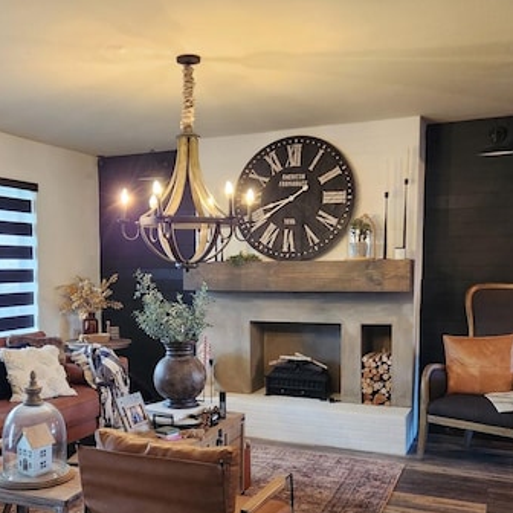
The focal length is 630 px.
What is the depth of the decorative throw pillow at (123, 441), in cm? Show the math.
Edge pixels: (95, 434), (151, 441)
True span: about 19.5 cm
Span in the image = sqrt((151 - 95)^2 + (441 - 434)^2) = 56 px
Distance from the camera = focal length * true span / span in the image = 630 * 19.5 / 56 = 219.4 cm
